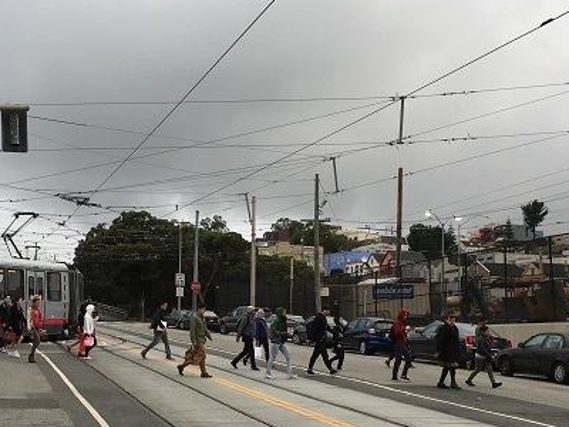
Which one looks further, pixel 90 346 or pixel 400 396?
pixel 90 346

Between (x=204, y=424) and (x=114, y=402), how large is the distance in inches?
120

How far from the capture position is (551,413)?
1538 centimetres

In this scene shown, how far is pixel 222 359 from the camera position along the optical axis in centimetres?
2662

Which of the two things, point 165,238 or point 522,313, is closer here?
point 522,313

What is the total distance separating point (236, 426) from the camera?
12233 mm

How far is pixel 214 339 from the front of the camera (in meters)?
41.3

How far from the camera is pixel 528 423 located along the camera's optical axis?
13835 millimetres

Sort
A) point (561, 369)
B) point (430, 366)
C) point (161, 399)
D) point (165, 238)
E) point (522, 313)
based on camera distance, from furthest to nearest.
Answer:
point (165, 238)
point (522, 313)
point (430, 366)
point (561, 369)
point (161, 399)

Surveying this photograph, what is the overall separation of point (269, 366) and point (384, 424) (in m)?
8.01

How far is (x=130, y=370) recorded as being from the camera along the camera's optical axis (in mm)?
20559

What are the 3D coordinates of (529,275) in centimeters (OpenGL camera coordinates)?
(942, -243, -3399)

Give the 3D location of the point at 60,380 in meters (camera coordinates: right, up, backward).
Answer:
(-4.71, -3.52, -17.57)

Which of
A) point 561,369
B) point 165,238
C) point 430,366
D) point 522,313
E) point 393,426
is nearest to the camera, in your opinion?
point 393,426

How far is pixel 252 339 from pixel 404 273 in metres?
24.2

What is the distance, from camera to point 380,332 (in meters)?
32.5

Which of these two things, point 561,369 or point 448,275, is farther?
point 448,275

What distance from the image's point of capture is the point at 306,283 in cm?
6056

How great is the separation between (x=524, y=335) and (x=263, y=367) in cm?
1383

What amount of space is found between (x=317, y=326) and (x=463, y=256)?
1817cm

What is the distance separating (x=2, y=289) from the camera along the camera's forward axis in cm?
3003

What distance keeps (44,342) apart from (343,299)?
27.1 metres

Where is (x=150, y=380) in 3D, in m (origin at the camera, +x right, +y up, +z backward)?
(-2.93, -3.65, -18.40)
